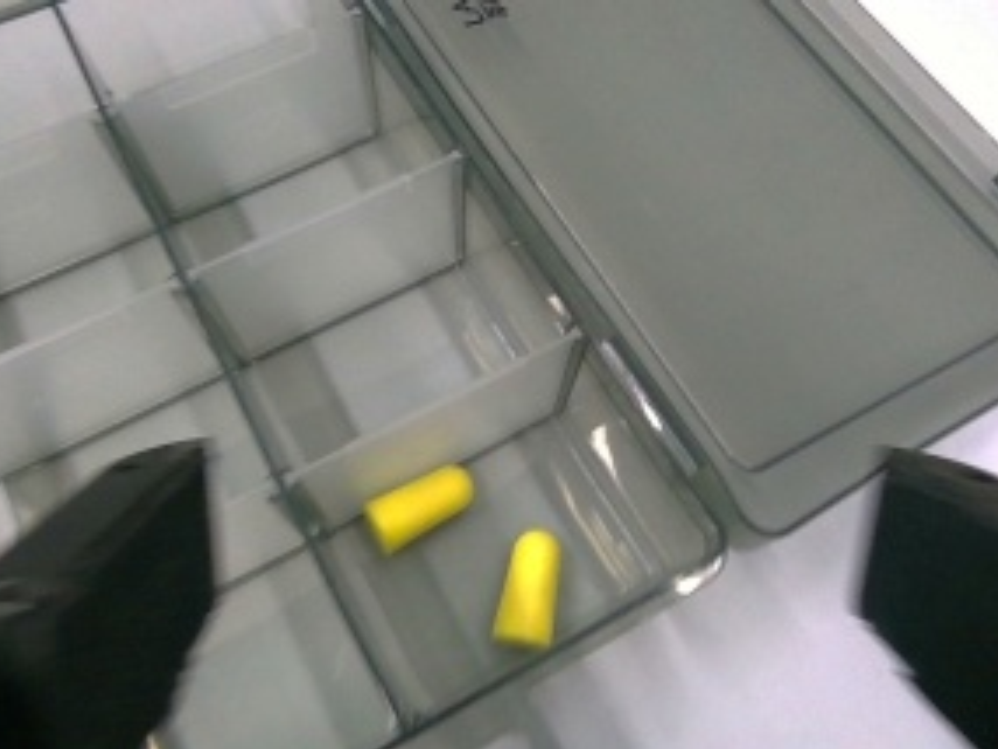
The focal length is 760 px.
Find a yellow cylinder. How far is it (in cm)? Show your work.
Position in the image: (527, 603)
Opposite edges: (521, 647), (536, 529)
Size in the image = sqrt((536 - 521)^2 + (647 - 529)^2) = 119 px
Physical size ≈ 2.5 cm
Distance = focal length * physical size / size in the image = 760 * 2.5 / 119 = 16.0 cm
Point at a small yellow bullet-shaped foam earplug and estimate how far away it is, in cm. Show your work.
Position in the image: (421, 502)
Opposite edges: (372, 532), (472, 482)
Size in the image = sqrt((472 - 372)^2 + (532 - 482)^2) = 112 px
Physical size ≈ 2.4 cm
Distance = focal length * physical size / size in the image = 760 * 2.4 / 112 = 16.3 cm
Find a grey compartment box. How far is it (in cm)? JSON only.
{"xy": [618, 253], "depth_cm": 19.7}
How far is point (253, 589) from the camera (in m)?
0.169
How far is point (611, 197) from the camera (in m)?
0.203
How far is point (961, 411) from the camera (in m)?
0.181
